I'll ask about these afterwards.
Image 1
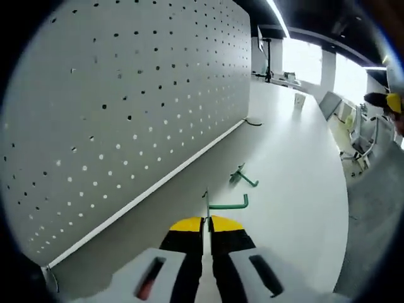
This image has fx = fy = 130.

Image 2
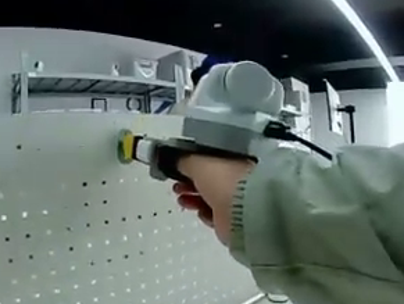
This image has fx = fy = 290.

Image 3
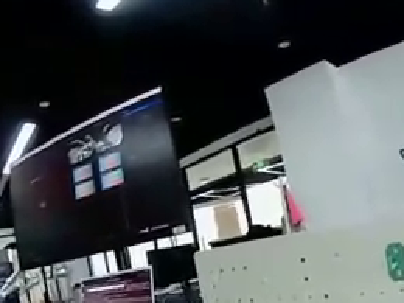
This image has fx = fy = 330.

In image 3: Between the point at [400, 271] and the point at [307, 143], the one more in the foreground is the point at [400, 271].
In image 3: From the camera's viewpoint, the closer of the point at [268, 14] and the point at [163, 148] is the point at [163, 148].
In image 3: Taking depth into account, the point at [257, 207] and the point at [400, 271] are three hundred ninety centimetres apart.
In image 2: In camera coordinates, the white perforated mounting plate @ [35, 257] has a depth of twenty-eight centimetres.
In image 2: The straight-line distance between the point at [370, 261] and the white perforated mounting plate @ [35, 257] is thirty-three centimetres.
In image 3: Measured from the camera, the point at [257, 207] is four hundred thirteen centimetres away.
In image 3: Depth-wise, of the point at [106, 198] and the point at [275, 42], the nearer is the point at [106, 198].
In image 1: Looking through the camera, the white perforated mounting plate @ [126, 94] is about twelve centimetres away.
